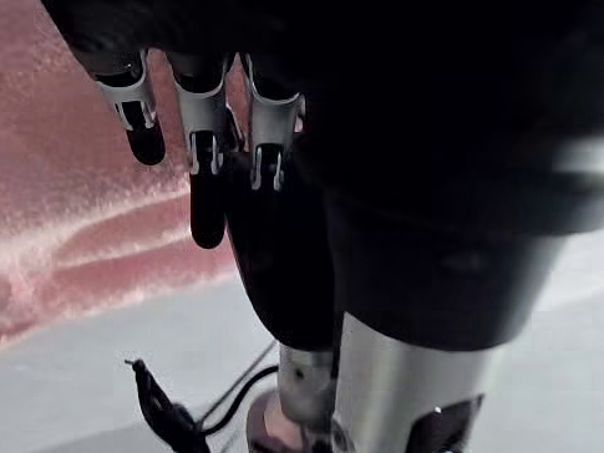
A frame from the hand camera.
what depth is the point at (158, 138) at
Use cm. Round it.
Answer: Approx. 15 centimetres
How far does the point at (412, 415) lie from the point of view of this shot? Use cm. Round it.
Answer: Approx. 7 centimetres
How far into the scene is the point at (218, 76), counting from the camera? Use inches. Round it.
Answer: Approx. 4 inches
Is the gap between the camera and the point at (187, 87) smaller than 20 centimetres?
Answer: Yes
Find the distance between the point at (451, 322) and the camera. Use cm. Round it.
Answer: Approx. 6 centimetres
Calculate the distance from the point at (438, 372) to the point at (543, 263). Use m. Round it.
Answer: Approx. 0.03 metres
